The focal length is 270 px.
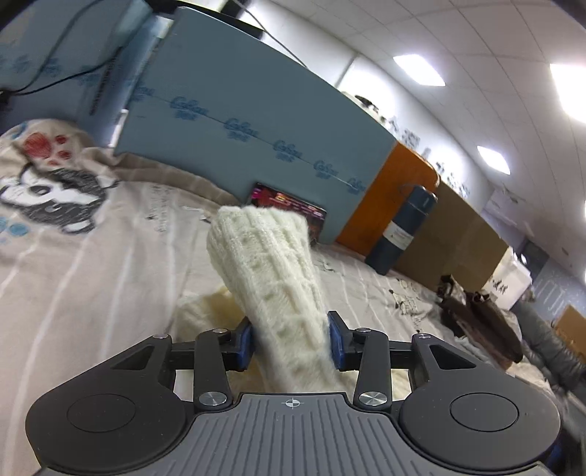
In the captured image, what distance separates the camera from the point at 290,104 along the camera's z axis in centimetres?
38.4

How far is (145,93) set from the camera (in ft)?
0.940

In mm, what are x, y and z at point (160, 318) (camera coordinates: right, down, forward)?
(-102, 51, 186)

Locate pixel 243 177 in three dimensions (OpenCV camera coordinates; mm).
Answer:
(-83, -120, 423)

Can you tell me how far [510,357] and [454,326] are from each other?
16.4 centimetres

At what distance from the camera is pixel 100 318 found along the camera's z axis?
0.151m

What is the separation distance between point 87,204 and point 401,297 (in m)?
0.506

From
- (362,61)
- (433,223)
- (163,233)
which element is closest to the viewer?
(163,233)

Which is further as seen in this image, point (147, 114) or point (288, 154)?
point (288, 154)

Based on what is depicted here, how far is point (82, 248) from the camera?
7.46 inches

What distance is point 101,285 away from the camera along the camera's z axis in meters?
0.173

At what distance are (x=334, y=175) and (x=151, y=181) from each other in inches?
12.64

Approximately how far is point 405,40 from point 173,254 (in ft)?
11.368

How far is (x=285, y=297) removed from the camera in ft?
0.423

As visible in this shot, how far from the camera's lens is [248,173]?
0.424m

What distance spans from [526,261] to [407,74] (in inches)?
195.22

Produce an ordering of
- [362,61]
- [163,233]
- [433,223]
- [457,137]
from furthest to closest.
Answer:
1. [457,137]
2. [362,61]
3. [433,223]
4. [163,233]

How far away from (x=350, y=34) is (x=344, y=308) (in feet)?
13.093

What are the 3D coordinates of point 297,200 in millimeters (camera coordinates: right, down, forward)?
(3, -90, 480)

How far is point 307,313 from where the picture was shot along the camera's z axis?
126 mm

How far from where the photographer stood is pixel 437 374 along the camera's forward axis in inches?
2.60

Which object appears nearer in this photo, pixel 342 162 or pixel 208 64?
pixel 208 64
